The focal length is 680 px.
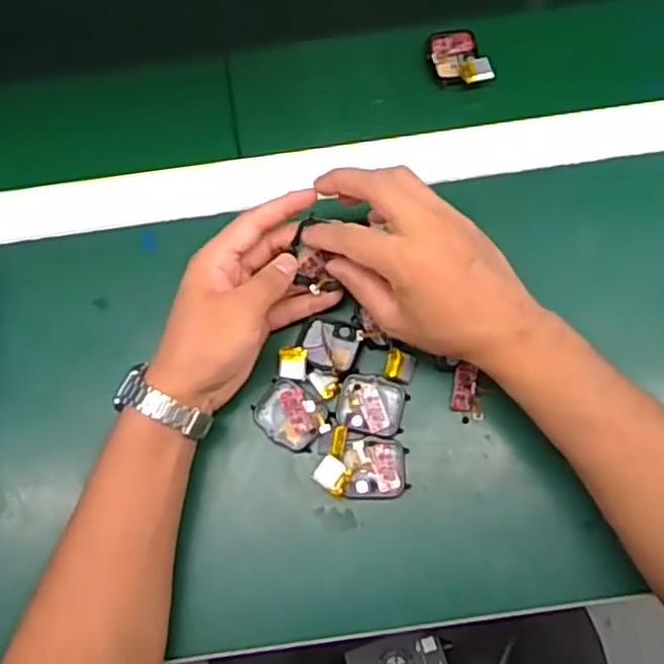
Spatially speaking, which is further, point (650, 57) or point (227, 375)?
point (650, 57)

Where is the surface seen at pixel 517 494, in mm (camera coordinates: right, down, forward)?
(120, 105, 443)

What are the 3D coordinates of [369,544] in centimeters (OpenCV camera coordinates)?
(2.4, 13.6, 43.9)

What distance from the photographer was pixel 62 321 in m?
0.48

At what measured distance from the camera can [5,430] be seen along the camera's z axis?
1.510 feet

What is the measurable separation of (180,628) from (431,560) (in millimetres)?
162

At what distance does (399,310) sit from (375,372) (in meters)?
0.07

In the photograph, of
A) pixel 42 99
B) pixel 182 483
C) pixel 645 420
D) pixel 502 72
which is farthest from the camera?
pixel 42 99

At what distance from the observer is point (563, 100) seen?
52.0cm

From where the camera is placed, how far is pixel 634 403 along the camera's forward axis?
0.39 meters

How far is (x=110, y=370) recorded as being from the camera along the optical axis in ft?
1.59

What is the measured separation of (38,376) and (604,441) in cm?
36.6

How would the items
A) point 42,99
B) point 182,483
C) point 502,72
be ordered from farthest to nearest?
point 42,99 > point 502,72 > point 182,483

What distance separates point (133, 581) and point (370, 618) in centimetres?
14.6

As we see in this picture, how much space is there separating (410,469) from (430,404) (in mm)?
45

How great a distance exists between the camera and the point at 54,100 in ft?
2.36

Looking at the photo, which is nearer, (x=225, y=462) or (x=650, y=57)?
(x=225, y=462)

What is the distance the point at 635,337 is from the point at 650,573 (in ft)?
0.53

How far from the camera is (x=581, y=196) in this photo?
489 millimetres

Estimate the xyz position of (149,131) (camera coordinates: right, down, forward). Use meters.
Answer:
(-0.207, -0.228, 0.777)

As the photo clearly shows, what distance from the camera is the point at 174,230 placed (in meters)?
0.50

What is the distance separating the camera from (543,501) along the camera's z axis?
0.44 meters
